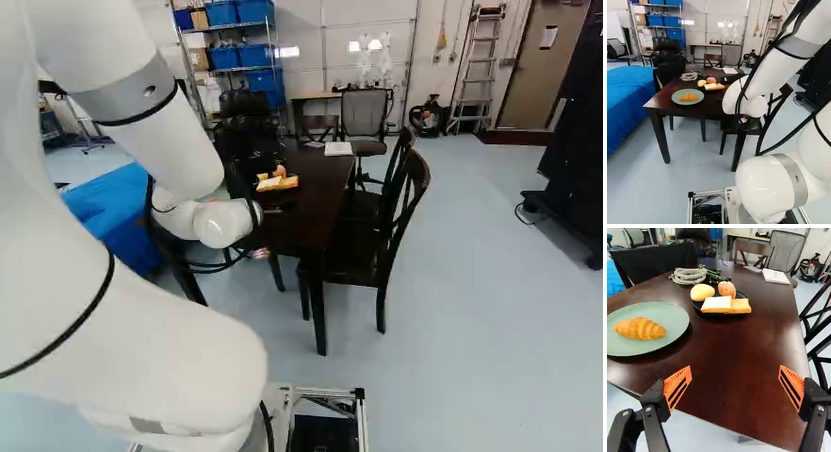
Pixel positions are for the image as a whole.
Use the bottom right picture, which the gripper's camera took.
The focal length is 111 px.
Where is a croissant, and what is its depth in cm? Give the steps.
Location: (640, 328)
Edge pixels: (614, 328), (664, 328)
Size in the image = 664 - 614 = 50 px
Real size ≈ 13.3 cm
Depth = focal length × real size / size in the image = 111 × 13.3 / 50 = 29.5 cm
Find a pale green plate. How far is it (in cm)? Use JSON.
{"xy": [676, 323], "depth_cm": 35.1}
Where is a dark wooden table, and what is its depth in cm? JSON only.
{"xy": [739, 368], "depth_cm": 28.2}
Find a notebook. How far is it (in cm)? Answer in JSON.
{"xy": [776, 276], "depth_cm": 82.7}
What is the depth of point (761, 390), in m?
0.251
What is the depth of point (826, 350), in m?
1.449
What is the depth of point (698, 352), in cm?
30.2
